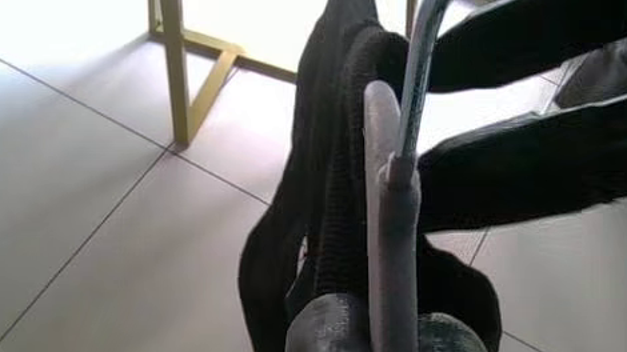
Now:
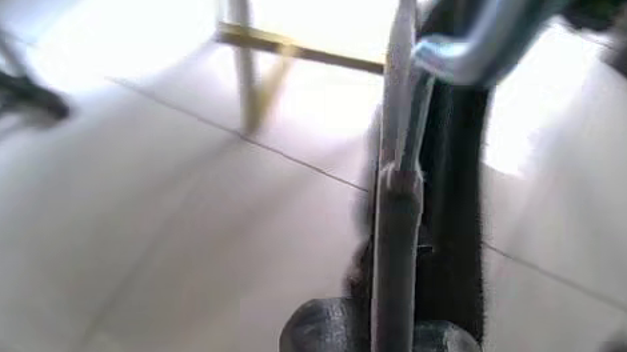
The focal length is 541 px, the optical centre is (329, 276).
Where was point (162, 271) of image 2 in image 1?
[69, 301]
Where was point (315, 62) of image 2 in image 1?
[254, 72]
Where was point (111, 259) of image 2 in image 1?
[9, 283]
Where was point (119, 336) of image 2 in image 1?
out of view
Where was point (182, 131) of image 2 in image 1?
[101, 139]
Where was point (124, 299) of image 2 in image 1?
[22, 331]
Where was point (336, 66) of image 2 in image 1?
[280, 79]
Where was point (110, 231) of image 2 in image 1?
[10, 250]
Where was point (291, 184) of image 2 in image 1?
[222, 209]
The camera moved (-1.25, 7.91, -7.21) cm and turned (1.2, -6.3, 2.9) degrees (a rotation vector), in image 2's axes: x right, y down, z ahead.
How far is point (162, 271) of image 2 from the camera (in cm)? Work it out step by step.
In image 1: (69, 301)
Lens distortion: small
Corrected for the turn = (69, 301) rotated by (-1.2, 6.3, -2.9) degrees = (140, 322)
Parallax in y = 322 − 271 = 51 px
Pixels from centre = 322 − 276 = 46 px
Depth = (focal length × move down − pixels from centre × move ahead) ÷ parallax = (541 × 7.91 − 46 × (-7.21)) ÷ 51 = (4279.31 − (-331.66)) ÷ 51 = 4610.97 ÷ 51 = 90.4 cm
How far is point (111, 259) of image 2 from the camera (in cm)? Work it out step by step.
In image 1: (9, 283)
Lens distortion: small
Corrected for the turn = (9, 283) rotated by (-1.2, 6.3, -2.9) degrees = (85, 307)
Parallax in y = 307 − 259 = 48 px
Pixels from centre = 307 − 276 = 31 px
Depth = (focal length × move down − pixels from centre × move ahead) ÷ parallax = (541 × 7.91 − 31 × (-7.21)) ÷ 48 = (4279.31 − (-223.51)) ÷ 48 = 4502.82 ÷ 48 = 93.8 cm
